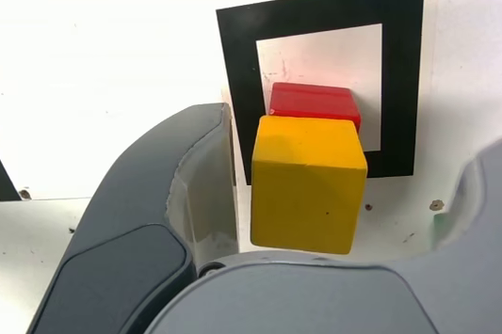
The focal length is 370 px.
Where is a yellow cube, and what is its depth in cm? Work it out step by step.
Location: (309, 164)
Edge pixels: (252, 179), (363, 188)
Span in pixels = sqrt((363 - 252)^2 + (188 - 179)^2) = 111 px
Actual span ≈ 3.9 cm
Depth = focal length * actual span / span in pixels = 370 * 3.9 / 111 = 13.0 cm
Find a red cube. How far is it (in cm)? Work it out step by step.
Location: (292, 100)
Edge pixels: (272, 94), (358, 111)
Span in pixels = sqrt((358 - 272)^2 + (111 - 94)^2) = 88 px
Actual span ≈ 4.1 cm
Depth = focal length * actual span / span in pixels = 370 * 4.1 / 88 = 17.2 cm
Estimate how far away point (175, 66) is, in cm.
20.3
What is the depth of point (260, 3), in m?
0.181
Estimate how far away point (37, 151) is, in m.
0.245
